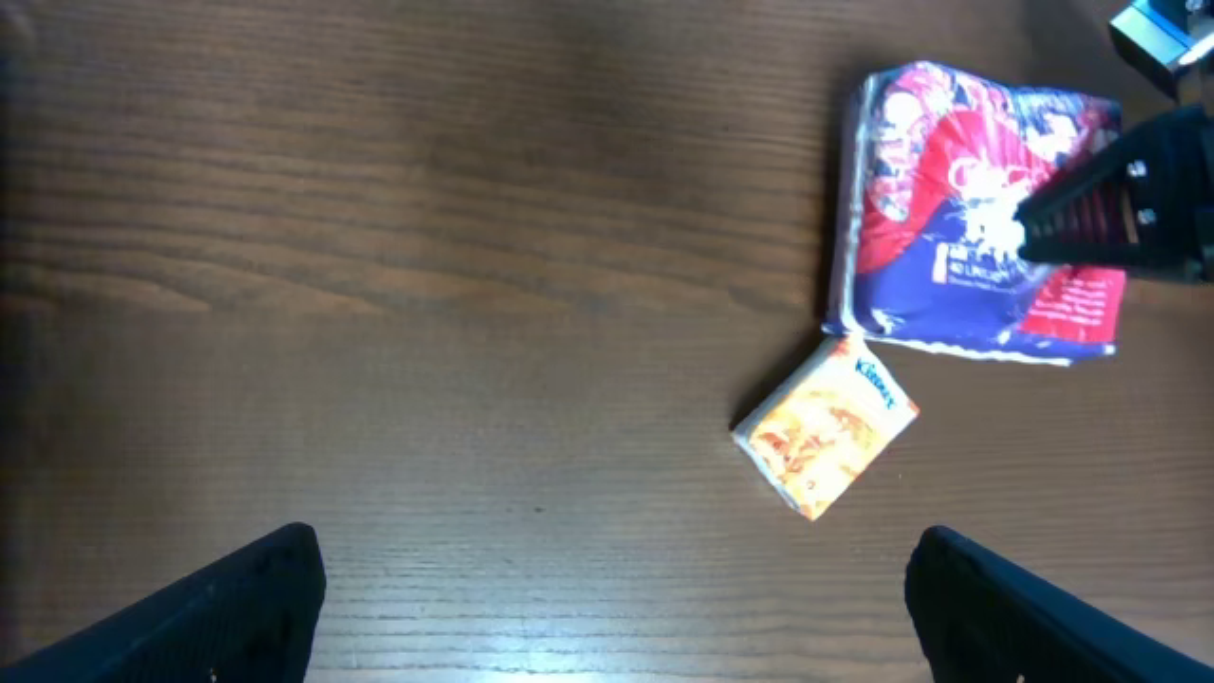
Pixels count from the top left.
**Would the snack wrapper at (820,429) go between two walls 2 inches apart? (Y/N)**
N.

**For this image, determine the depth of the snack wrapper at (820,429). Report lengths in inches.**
11.2 inches.

